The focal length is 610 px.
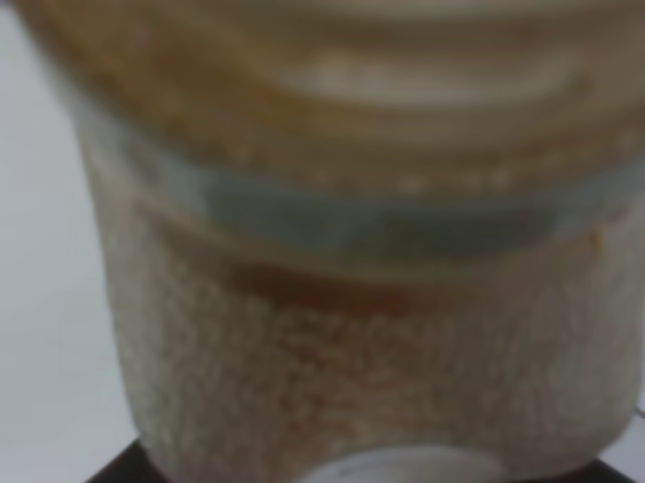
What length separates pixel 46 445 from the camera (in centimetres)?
19.0

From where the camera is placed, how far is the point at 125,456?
3.11 inches

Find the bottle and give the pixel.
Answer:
(354, 303)

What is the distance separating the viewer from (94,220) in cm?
16.7
